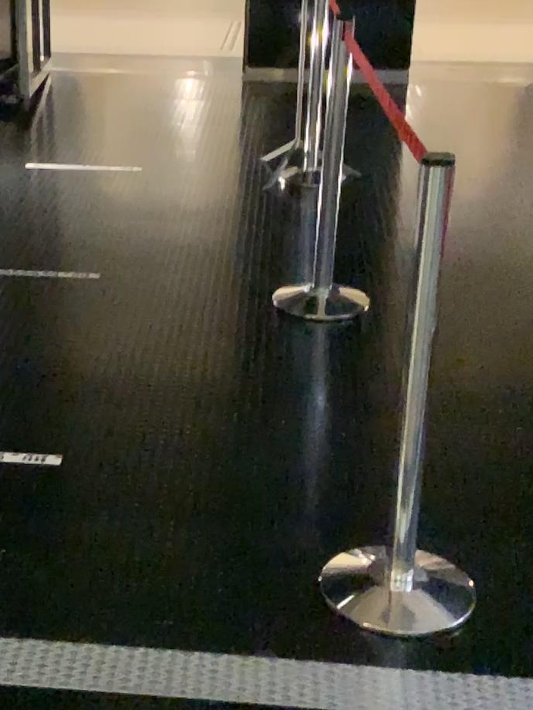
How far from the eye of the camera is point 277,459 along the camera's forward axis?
3.42 metres

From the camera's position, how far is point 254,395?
12.4 ft

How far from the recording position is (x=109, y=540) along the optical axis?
9.85 feet

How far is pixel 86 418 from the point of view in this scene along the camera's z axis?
143 inches

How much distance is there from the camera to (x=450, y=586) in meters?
2.88

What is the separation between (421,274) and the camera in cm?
254

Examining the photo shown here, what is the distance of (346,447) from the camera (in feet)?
11.4

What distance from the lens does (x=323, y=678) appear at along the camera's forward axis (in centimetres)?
254
